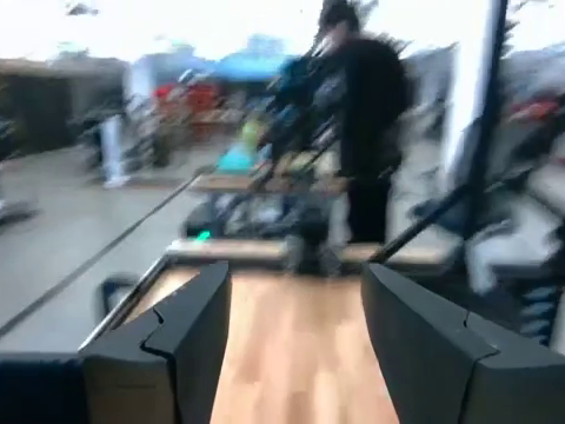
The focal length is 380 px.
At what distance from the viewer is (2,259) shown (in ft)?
10.108

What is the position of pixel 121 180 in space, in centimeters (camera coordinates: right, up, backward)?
(-239.1, 46.3, -557.5)

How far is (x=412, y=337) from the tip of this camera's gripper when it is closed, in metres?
0.038

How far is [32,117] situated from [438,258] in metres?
5.691

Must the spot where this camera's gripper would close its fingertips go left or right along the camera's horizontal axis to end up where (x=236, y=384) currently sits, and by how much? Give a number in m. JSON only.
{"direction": "left", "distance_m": 0.077}

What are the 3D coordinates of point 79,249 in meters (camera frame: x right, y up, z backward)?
(-1.817, -0.332, -3.326)

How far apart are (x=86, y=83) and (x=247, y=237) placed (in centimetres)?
419.3

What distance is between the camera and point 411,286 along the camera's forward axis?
0.089 metres

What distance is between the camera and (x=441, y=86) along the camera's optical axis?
192.07 inches

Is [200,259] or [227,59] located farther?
[227,59]

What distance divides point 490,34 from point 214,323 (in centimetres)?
87.7

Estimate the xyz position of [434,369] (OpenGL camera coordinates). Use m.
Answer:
(0.028, -0.029, -0.071)

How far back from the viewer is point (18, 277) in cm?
279.7

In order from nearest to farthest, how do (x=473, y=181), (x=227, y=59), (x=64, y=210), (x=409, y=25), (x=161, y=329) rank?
(x=161, y=329) → (x=473, y=181) → (x=64, y=210) → (x=409, y=25) → (x=227, y=59)

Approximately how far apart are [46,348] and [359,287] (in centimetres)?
195.8

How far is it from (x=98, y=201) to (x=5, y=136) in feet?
3.964

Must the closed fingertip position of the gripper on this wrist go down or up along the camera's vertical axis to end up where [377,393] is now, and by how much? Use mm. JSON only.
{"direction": "down", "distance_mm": 246}

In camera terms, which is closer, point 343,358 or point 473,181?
point 343,358

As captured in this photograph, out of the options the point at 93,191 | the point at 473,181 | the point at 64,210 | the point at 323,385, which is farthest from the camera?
the point at 93,191

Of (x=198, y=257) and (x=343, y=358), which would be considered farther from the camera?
(x=198, y=257)

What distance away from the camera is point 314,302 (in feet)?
2.640

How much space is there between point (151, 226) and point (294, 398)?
360.5 centimetres

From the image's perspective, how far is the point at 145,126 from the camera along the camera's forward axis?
576.8 cm

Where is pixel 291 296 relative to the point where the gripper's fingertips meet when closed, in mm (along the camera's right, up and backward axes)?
(12, -163, -721)

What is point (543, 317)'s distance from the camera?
92.2 cm

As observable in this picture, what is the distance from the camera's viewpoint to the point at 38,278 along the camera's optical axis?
278.5 centimetres

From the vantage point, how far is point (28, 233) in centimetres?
363.4
